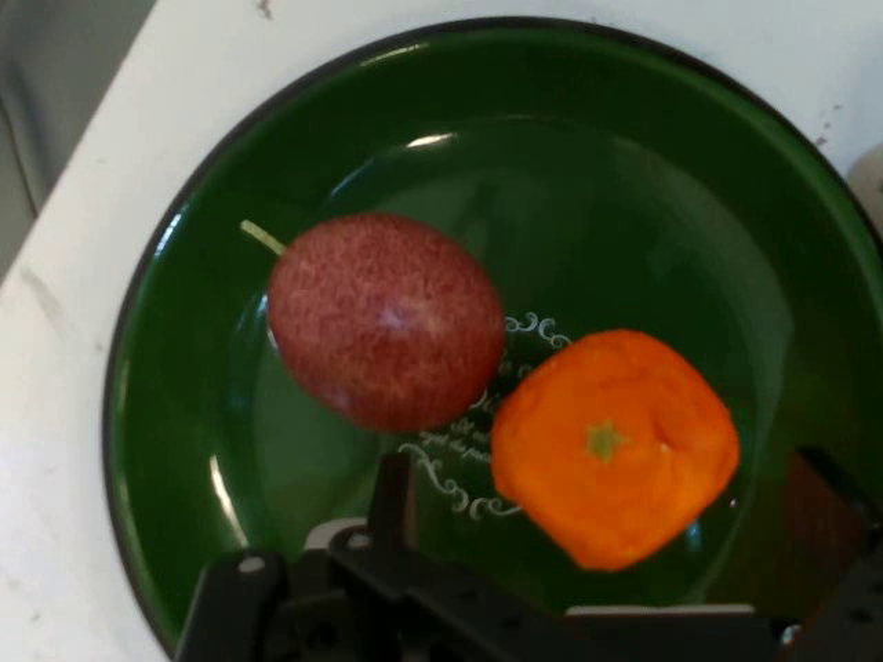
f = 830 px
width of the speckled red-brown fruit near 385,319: 6.4 centimetres
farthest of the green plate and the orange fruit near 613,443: the green plate
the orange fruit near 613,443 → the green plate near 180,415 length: 13.1 centimetres
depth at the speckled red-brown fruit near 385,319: 20.5 centimetres
